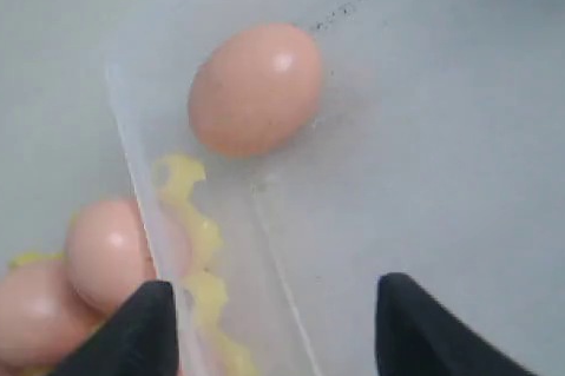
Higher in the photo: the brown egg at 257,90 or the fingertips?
the brown egg at 257,90
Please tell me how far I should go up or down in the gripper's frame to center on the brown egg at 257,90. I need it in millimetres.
up: 27
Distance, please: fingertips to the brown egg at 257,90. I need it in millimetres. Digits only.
94
